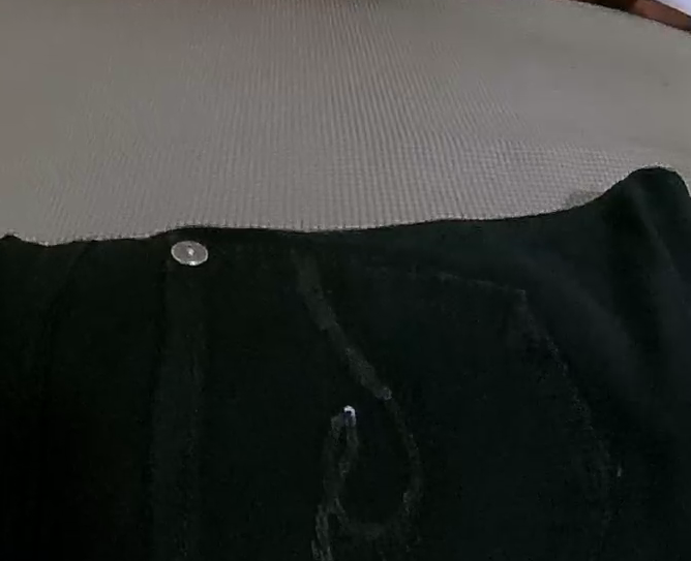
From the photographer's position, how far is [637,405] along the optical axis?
0.567 ft

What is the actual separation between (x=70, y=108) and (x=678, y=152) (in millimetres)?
321

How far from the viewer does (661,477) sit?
160 mm

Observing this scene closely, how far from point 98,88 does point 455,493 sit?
279 millimetres

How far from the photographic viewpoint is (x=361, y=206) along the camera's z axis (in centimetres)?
25.5

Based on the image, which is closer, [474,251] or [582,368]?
[582,368]

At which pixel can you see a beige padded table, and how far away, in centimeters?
[182, 108], 30.1 centimeters

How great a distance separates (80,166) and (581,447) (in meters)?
0.23

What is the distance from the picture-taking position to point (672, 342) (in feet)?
0.63

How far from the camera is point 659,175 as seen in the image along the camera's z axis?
0.25 m

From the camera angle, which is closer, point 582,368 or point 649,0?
point 582,368

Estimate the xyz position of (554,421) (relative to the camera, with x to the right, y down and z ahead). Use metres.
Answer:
(0.058, 0.035, 0.163)

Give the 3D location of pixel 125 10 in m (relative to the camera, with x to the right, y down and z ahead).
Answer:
(-0.137, -0.192, 0.395)

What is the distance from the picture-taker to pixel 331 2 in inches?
15.81

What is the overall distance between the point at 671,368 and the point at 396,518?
0.11 metres

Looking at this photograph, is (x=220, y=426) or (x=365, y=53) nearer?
(x=220, y=426)

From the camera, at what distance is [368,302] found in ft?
0.56

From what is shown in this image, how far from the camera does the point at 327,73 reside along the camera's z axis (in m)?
0.33
